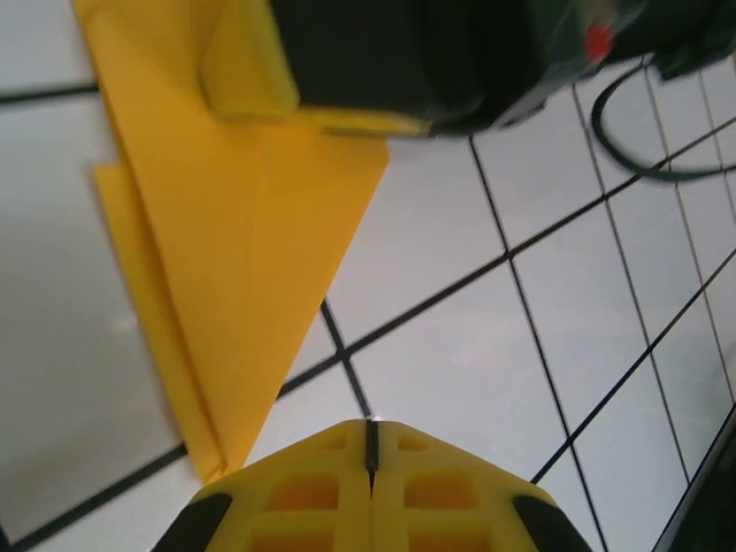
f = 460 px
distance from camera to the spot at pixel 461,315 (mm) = 192
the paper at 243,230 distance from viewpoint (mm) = 139
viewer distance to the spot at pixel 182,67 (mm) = 133
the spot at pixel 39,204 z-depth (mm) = 112
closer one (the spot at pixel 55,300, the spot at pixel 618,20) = spot at pixel 618,20
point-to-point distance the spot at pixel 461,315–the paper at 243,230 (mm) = 99
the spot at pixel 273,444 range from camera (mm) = 140
